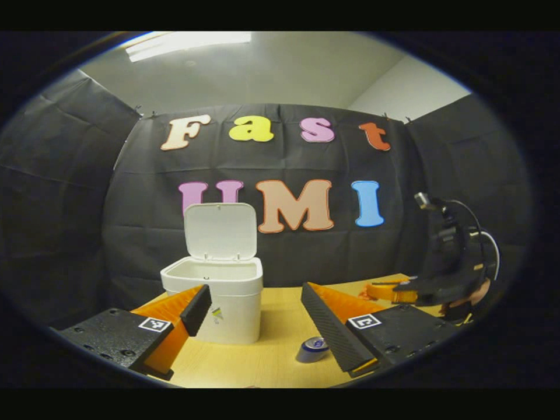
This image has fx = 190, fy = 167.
The distance from the camera to the spot at pixel (319, 134) is 90.0 cm.
The nearer to the camera, of the spot at pixel (202, 312) and the spot at pixel (114, 188), is the spot at pixel (202, 312).
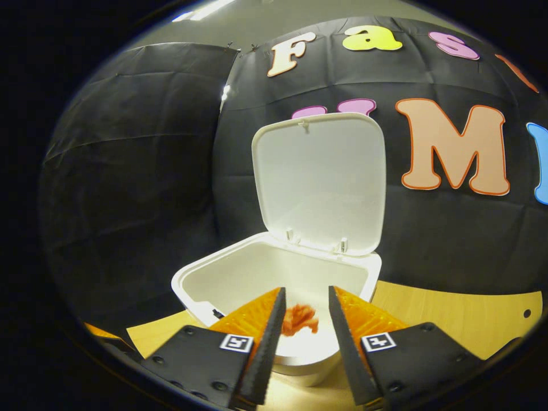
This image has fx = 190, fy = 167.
The distance from the camera to the spot at pixel (326, 238) is 27.0 cm.
The nearer to the camera, of the spot at pixel (439, 217) and the spot at pixel (195, 179), is the spot at pixel (439, 217).
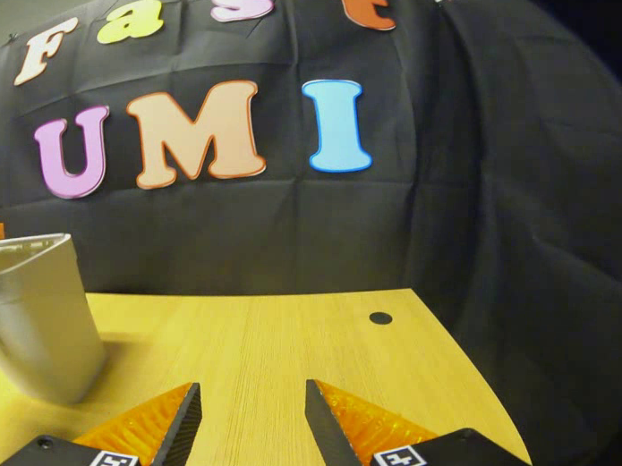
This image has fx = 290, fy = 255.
The distance from the camera to the spot at pixel (208, 197) is 70.7 cm.
The nearer to the camera, of the spot at pixel (249, 413) and the spot at pixel (297, 368), is the spot at pixel (249, 413).
